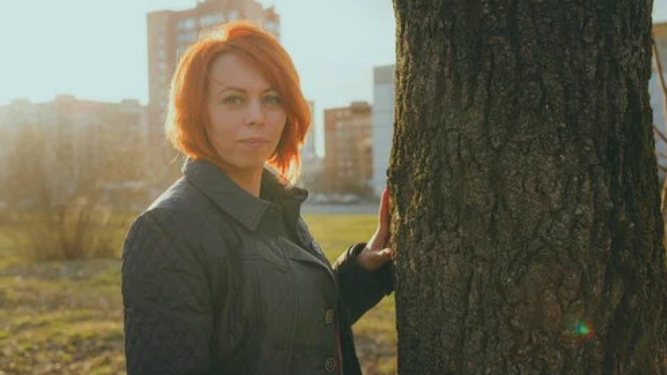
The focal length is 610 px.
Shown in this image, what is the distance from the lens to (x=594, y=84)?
1556 millimetres

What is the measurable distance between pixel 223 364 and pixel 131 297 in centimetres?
33

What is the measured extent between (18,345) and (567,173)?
5.99 m

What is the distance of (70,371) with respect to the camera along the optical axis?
5.18 meters

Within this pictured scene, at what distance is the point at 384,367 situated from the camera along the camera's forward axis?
5.34 metres

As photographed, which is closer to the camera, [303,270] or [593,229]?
[593,229]

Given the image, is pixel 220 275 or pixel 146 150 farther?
pixel 146 150

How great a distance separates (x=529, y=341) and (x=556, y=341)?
66mm

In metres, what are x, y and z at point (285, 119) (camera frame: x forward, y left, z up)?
(1.98, 0.16, 0.22)

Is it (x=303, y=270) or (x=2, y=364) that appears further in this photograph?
(x=2, y=364)

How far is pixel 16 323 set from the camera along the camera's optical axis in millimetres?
7075

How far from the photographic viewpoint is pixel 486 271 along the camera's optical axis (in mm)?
1633

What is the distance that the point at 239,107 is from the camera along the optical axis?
1843 millimetres

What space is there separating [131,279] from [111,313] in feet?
22.1

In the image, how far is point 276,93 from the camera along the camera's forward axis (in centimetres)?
190

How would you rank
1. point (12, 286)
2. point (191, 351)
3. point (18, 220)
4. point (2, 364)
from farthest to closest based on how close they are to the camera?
point (18, 220)
point (12, 286)
point (2, 364)
point (191, 351)

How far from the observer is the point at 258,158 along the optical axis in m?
1.88

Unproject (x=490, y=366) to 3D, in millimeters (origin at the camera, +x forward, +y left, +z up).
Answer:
(1640, -419, -476)

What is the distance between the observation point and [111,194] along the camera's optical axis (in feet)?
43.8

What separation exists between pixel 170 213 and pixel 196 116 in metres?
0.34

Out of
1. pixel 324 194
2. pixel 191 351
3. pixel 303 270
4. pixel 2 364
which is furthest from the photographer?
pixel 324 194

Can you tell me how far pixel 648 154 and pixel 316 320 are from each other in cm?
103

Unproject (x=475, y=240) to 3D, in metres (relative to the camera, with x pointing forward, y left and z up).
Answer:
(1.64, -0.38, -0.14)
